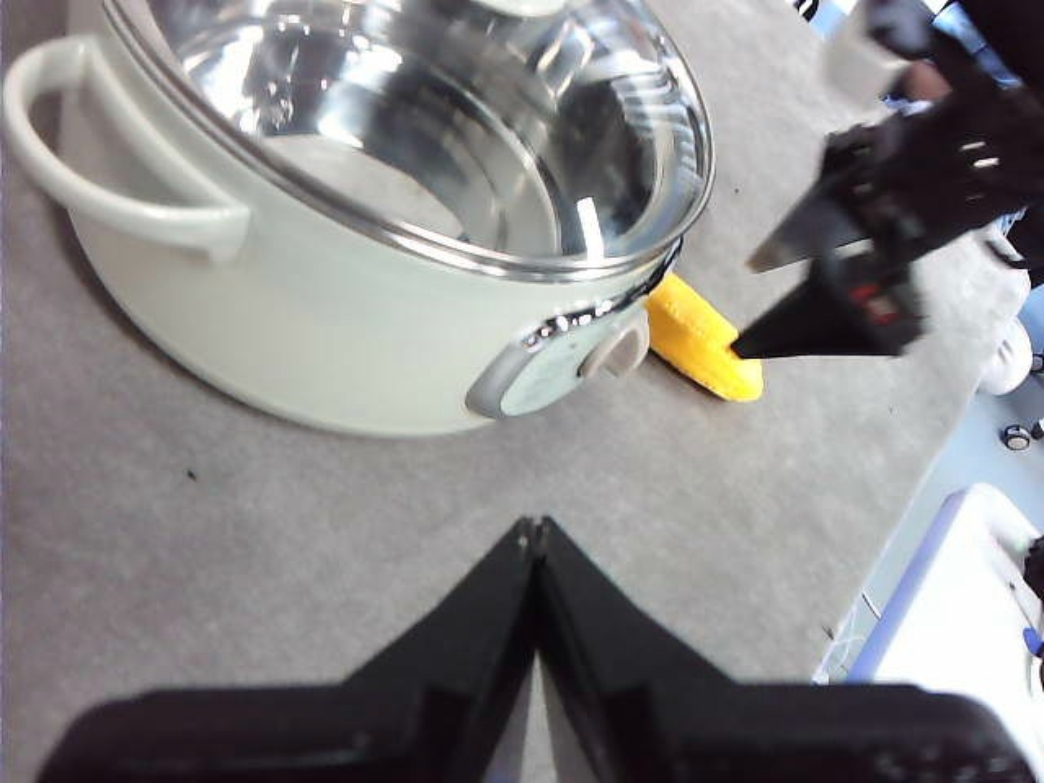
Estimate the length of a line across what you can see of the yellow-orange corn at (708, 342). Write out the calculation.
Actual size ≈ 4.2 cm
Edge pixels: (680, 374), (726, 322)
Size in the image = √((726 − 680)² + (374 − 322)²) = 69 px
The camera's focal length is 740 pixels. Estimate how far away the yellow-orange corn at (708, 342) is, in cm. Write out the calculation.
Distance = focal length × actual size / size in the image = 740 × 4.2 / 69 = 45.0 cm
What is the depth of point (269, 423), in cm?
31.7
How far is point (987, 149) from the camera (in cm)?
29.5
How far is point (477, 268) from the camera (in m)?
0.226
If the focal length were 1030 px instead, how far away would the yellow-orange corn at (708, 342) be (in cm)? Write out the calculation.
Distance = focal length × actual size / size in the image = 1030 × 4.2 / 69 = 62.7 cm
